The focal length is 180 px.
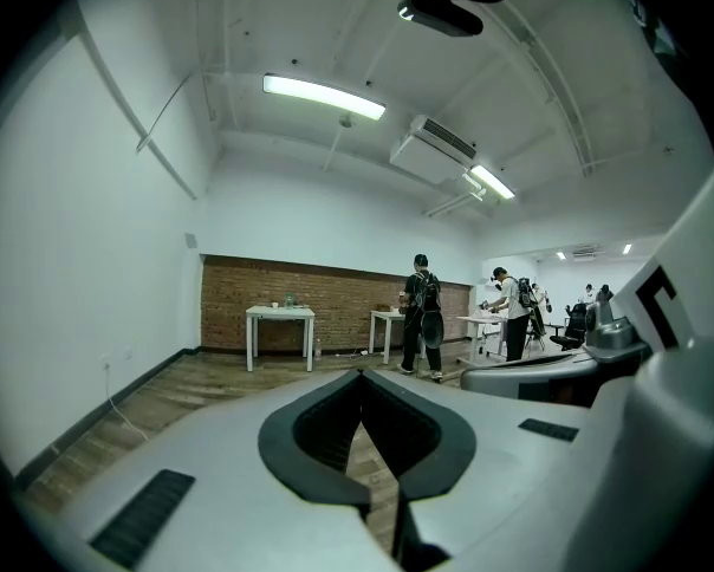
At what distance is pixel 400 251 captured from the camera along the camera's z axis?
10.463 feet

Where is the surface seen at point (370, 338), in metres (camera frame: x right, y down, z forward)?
(0.235, 0.918, 3.026)

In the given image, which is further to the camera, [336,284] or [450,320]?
[450,320]

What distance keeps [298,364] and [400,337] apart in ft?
6.30

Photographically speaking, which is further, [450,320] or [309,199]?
[450,320]

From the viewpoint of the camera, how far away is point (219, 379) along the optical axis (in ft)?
5.05

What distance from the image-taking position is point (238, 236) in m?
2.19

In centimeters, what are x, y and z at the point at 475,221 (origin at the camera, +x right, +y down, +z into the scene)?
(314.3, -171.0, 404.9)

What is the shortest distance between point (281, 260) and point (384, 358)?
2.10 metres

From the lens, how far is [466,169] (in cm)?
194.7

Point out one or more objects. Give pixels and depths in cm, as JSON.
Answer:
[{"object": "white table", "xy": [280, 313], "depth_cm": 200.4}]

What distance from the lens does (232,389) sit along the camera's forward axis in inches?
56.64

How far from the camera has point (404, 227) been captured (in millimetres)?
3240

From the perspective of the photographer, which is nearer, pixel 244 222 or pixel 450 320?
pixel 244 222

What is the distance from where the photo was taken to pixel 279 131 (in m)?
1.98

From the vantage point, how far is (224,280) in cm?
223.5

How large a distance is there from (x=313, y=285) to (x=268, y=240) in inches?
37.19

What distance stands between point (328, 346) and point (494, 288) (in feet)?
14.43
